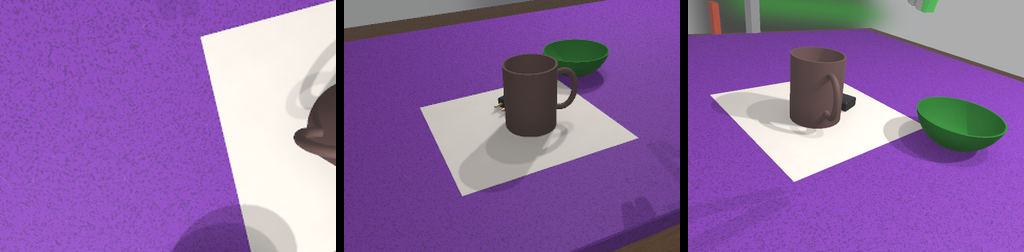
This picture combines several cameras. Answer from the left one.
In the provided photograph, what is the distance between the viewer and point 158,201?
14.61 inches

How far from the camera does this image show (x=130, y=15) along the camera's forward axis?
0.330 meters

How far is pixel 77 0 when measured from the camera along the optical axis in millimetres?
322

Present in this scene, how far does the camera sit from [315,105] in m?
0.367

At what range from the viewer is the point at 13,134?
13.34 inches

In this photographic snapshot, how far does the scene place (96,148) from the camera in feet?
1.152
